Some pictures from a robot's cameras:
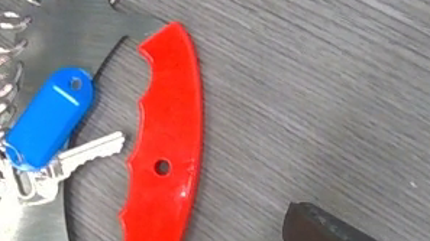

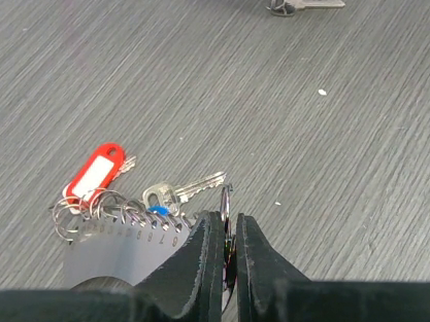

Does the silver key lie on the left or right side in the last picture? Right.
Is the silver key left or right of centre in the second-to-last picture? Left.
